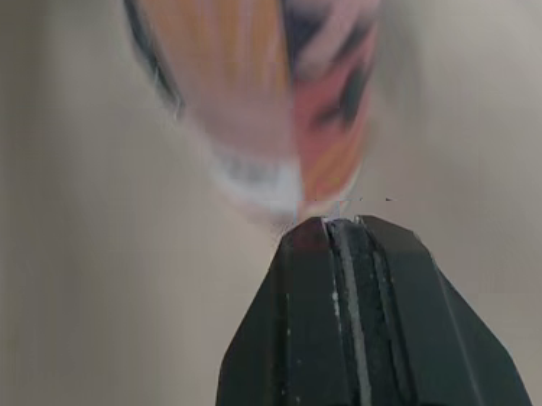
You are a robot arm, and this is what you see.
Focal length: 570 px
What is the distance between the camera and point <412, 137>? ~23.1 centimetres
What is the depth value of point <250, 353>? ~6.7 centimetres
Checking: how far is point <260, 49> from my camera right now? ~12.3 centimetres
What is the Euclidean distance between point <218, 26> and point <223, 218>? ~11.5 centimetres
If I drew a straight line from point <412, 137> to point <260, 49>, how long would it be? ~12.4 centimetres
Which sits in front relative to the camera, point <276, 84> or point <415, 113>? point <276, 84>
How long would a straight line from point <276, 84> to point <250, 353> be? ~8.1 centimetres
